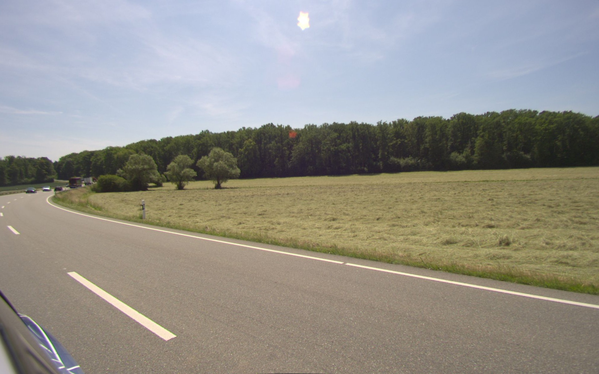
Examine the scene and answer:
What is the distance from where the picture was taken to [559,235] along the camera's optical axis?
40.1 ft

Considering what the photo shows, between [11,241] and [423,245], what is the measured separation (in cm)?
1426

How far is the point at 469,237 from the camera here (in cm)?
1248

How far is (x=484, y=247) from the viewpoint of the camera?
11500 mm

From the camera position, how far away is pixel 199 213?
32079 mm

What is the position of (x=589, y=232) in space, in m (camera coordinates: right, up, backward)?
(11.74, -1.83, -12.40)

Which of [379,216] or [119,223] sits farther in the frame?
[379,216]

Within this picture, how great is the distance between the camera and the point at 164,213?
35.3 meters

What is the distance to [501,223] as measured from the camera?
1516cm

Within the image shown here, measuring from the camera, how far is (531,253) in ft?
33.1

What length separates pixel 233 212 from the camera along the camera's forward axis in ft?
98.7

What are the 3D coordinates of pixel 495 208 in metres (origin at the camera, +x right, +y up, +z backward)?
(14.20, -1.51, -21.99)

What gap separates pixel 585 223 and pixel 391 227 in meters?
8.86

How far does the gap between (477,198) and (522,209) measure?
9.84 m

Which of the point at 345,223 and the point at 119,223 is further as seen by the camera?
the point at 345,223

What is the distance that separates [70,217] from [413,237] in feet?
64.5

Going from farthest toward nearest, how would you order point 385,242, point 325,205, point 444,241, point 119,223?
point 325,205, point 119,223, point 385,242, point 444,241

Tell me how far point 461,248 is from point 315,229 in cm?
782

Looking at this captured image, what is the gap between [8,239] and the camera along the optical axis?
10180 millimetres

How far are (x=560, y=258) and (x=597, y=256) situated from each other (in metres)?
1.18

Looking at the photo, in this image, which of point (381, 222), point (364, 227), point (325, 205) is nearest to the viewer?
point (364, 227)

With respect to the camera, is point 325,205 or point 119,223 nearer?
point 119,223

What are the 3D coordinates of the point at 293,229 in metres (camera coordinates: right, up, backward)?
(-0.10, -2.52, -18.35)
